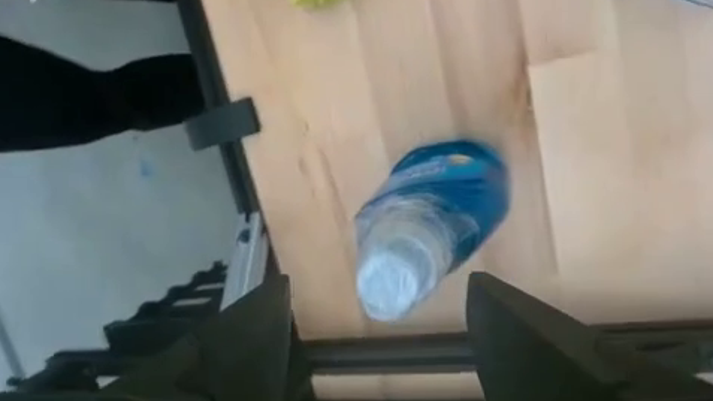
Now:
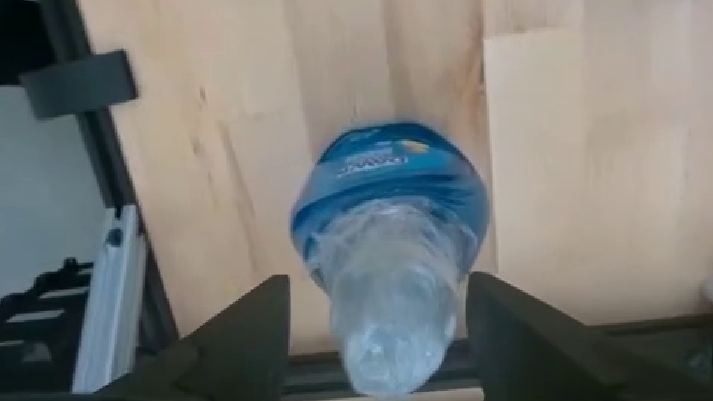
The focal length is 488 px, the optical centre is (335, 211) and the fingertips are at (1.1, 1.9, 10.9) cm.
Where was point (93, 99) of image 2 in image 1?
[230, 134]
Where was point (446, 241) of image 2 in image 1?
[442, 224]
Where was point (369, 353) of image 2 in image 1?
[372, 287]
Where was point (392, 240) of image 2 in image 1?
[399, 221]
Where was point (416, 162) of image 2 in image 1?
[450, 170]
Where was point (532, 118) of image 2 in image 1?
[578, 131]
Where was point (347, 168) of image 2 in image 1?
[402, 177]
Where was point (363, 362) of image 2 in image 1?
[372, 290]
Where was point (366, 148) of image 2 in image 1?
[422, 162]
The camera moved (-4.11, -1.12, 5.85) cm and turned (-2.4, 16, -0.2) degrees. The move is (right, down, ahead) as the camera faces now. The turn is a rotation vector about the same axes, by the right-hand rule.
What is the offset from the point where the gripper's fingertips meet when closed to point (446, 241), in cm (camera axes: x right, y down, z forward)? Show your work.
Match in image 1: (442, 224)
Lens distortion: small
Without the rotation = (442, 224) rotated by (2.4, -16, 0.2) degrees = (304, 203)
Parallax in x = 304 - 446 = -142 px
Pixels from centre = 304 - 335 = -31 px
Depth = (focal length × move right - pixels from centre × move ahead) / parallax = (488 × (-4.11) - (-31) × 5.85) / (-142) = (-2005.68 - (-181.35)) / (-142) = -1824.33 / (-142) = 12.8 cm
Right of the camera = (x - centre x) × depth / focal length = (446 - 335) × 12.8 / 488 = 2.9 cm
Down from the camera = (y - centre y) × depth / focal length = (241 - 211) × 12.8 / 488 = 0.8 cm
From the fingertips = (right, down, depth) - fingertips = (2.9, 0.8, 12.8) - (1.1, 1.9, 10.9) = (1.8, -1.1, 1.9) cm
Between the fingers? no
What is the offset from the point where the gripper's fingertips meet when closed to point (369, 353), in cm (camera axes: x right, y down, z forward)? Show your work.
Match in image 1: (372, 287)
Lens distortion: small
Without the rotation = (372, 287) rotated by (2.4, -16, 0.2) degrees = (234, 267)
Parallax in x = 234 - 369 = -135 px
Pixels from centre = 234 - 335 = -101 px
Depth = (focal length × move right - pixels from centre × move ahead) / parallax = (488 × (-4.11) - (-101) × 5.85) / (-135) = (-2005.68 - (-590.85)) / (-135) = -1414.83 / (-135) = 10.5 cm
Right of the camera = (x - centre x) × depth / focal length = (369 - 335) × 10.5 / 488 = 0.7 cm
Down from the camera = (y - centre y) × depth / focal length = (353 - 211) × 10.5 / 488 = 3.1 cm
From the fingertips = (right, down, depth) - fingertips = (0.7, 3.1, 10.5) - (1.1, 1.9, 10.9) = (-0.4, 1.2, -0.4) cm
Between the fingers? maybe
